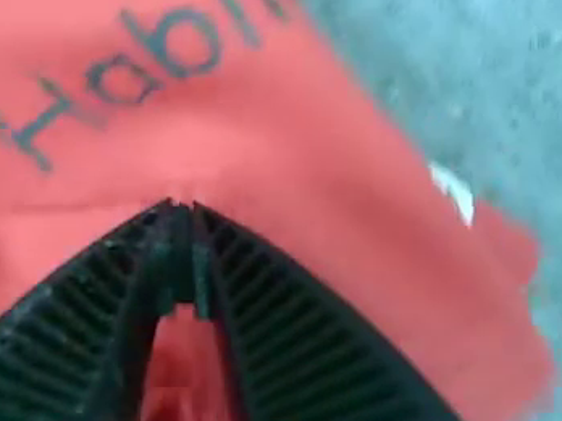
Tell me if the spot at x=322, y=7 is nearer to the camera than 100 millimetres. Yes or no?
No
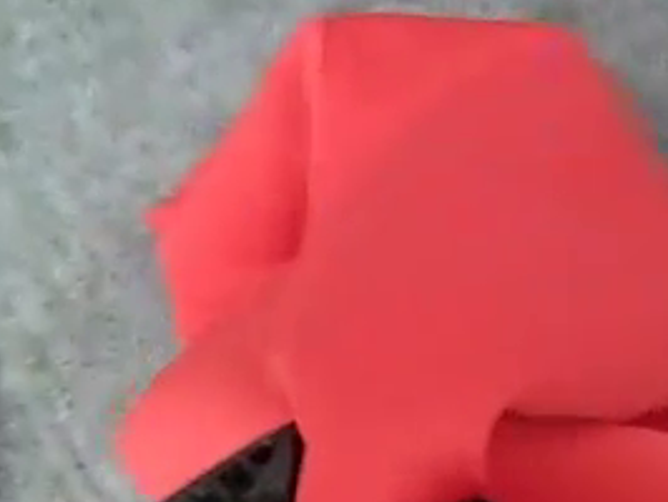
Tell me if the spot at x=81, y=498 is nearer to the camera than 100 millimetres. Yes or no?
No
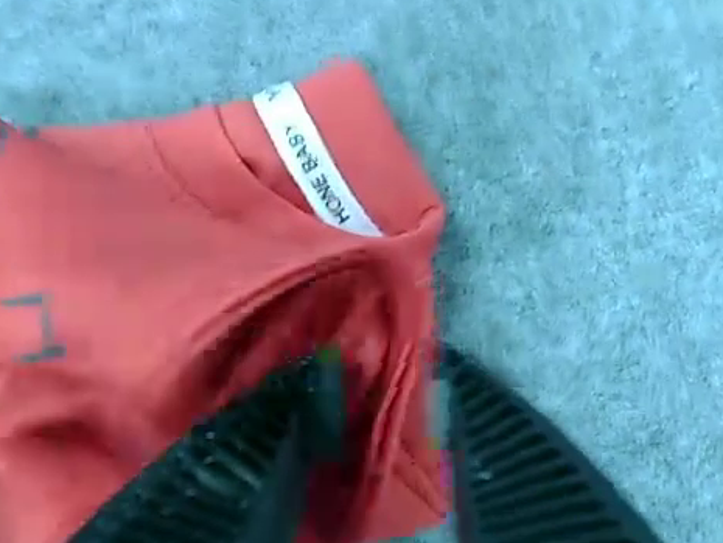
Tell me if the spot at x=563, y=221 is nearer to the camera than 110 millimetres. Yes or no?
No
